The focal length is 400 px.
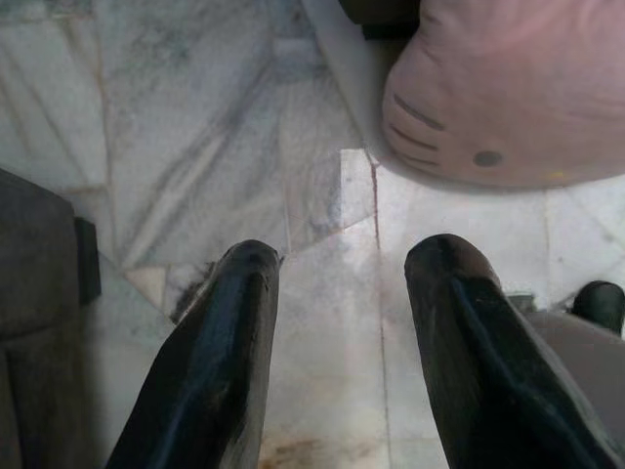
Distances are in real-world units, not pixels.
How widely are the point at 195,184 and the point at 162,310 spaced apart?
215 millimetres

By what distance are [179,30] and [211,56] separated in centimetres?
6.8

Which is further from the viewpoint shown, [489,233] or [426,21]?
[489,233]

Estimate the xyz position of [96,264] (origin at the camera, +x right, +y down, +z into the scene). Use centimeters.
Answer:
(-36.5, 5.5, 65.7)

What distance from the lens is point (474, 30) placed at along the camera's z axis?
14.59 inches

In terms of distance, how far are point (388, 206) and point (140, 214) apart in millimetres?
402

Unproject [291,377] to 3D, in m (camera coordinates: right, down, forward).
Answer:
(-0.037, 0.235, 0.633)

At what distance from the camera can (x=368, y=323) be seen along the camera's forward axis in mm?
620

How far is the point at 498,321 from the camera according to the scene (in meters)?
0.06

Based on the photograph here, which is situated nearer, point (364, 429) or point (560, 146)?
point (560, 146)

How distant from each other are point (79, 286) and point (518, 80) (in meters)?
0.67

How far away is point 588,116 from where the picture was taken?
394 mm

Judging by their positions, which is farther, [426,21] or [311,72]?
[311,72]

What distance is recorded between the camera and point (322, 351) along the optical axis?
628 millimetres

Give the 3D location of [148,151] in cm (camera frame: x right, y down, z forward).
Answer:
(-27.0, -13.0, 64.1)

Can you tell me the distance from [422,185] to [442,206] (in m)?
0.04

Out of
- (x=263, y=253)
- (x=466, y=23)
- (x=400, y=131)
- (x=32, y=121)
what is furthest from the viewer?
(x=32, y=121)

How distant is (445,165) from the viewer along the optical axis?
551mm

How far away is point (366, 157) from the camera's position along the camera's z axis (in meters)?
0.61

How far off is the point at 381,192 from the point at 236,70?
0.30m

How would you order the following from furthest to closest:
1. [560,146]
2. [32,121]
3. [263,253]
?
[32,121] → [560,146] → [263,253]

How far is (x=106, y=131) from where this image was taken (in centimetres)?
64.8

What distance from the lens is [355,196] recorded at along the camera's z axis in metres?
0.62
